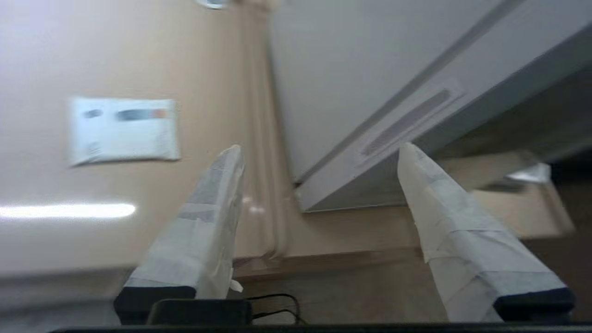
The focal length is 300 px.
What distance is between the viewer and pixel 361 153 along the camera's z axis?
1.126ft

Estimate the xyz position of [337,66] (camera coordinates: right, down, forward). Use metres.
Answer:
(0.055, -0.131, 0.376)

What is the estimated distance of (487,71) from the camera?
218 millimetres

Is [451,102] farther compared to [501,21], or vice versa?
[451,102]

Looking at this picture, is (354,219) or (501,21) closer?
(501,21)

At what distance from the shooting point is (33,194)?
0.346 metres

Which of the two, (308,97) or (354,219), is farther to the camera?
(354,219)

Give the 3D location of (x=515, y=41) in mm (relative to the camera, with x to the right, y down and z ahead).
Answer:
(151, -88, 201)

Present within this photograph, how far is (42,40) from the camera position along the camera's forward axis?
42.6cm

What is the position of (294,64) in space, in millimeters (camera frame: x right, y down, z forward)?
(1, -169, 477)

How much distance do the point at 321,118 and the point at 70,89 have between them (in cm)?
34.7

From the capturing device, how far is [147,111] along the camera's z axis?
0.440m

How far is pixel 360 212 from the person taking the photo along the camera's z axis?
1.767 feet

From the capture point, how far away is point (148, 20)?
0.518m

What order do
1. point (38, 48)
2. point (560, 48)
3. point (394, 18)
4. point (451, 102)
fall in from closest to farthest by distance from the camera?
1. point (560, 48)
2. point (451, 102)
3. point (394, 18)
4. point (38, 48)

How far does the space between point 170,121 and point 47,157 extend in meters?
0.154

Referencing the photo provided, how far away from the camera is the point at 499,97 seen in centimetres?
23.1

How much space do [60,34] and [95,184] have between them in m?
0.245

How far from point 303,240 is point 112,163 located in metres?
0.289

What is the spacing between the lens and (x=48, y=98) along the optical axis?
396mm

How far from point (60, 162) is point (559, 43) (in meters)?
0.493

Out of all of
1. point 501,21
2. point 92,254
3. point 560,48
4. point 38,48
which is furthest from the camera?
point 38,48

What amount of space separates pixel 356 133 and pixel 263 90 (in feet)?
0.788
